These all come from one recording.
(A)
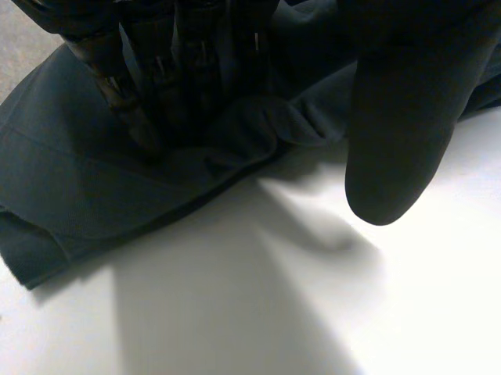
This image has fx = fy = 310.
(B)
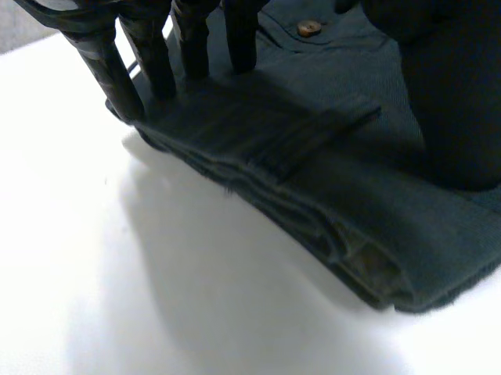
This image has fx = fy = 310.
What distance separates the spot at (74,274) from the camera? 0.255 m
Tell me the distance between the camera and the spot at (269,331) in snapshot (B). 0.213 m
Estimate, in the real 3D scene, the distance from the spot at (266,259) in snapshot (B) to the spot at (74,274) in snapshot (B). 0.161 m
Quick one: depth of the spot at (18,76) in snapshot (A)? 0.542 m
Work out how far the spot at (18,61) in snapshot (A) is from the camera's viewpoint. 0.534 m
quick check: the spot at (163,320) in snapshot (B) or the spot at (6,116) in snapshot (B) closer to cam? The spot at (163,320) in snapshot (B)
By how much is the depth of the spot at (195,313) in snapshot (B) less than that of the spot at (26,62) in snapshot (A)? 0.310 m
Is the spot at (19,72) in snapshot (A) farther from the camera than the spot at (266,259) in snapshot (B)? Yes
